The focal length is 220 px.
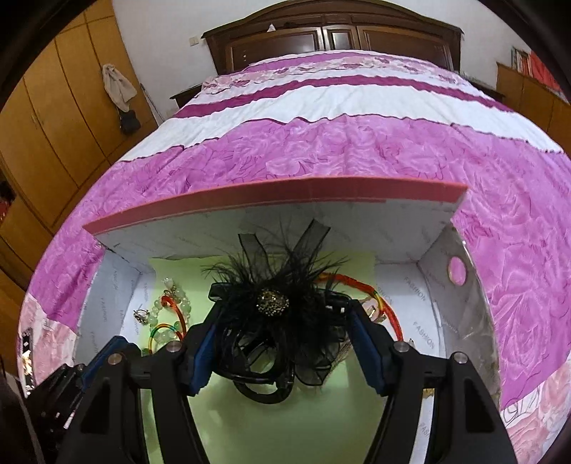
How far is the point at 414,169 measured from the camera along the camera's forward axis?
0.197m

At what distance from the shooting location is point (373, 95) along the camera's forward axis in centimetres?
39.1

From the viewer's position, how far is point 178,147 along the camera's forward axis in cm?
38.9

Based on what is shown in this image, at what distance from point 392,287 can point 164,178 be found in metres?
0.344

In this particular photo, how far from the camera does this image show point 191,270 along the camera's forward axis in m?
0.166

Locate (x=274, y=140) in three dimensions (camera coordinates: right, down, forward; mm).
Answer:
(-17, -155, 289)

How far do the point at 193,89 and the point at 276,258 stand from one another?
1757mm

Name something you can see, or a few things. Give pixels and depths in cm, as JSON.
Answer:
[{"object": "black feather hair ornament", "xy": [274, 303], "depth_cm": 10.2}, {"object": "box", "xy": [278, 199], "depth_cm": 10.1}]

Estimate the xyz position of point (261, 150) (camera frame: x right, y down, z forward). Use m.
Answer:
(-0.034, -0.133, 0.276)

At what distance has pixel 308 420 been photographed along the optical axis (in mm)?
99

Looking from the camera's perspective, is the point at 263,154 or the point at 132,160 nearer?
the point at 263,154

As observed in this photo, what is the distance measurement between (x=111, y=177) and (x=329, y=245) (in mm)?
559

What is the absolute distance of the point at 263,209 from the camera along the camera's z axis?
0.109 meters

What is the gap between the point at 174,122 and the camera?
0.571 m

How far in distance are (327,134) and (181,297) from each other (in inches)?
10.50

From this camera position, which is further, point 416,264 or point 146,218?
point 416,264

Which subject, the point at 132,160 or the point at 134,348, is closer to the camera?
the point at 134,348

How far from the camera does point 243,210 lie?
0.110 metres
